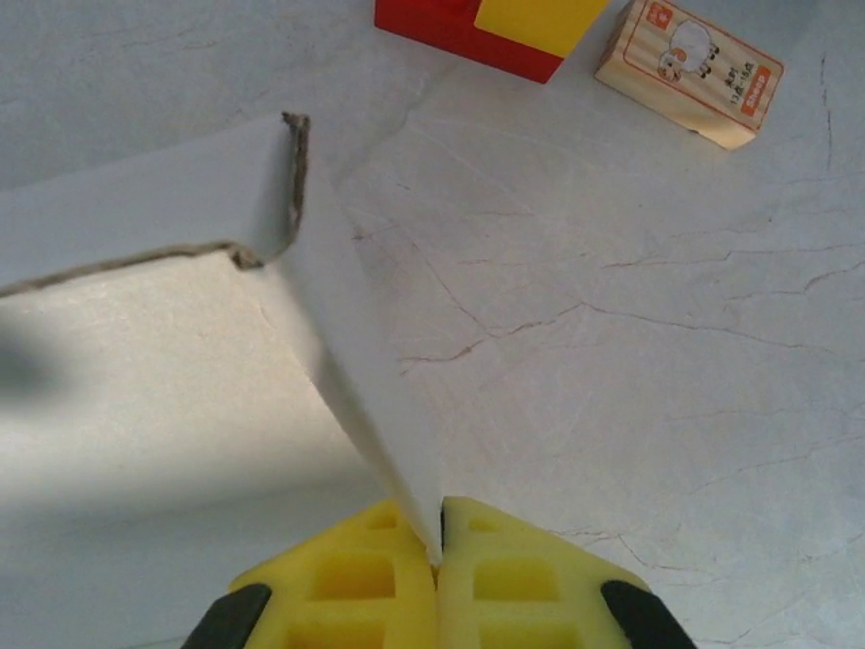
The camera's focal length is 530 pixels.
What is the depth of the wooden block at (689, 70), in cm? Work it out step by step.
Physical span ≈ 6.1 cm
Opposite edges: (614, 31), (767, 112)
Span in the image = √((767 − 614)² + (112 − 31)²) = 173 px
Depth = focal length × physical span / span in the image = 530 × 6.1 / 173 = 18.7 cm
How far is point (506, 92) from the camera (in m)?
0.188
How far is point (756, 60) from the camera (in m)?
0.184
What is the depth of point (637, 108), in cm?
19.4
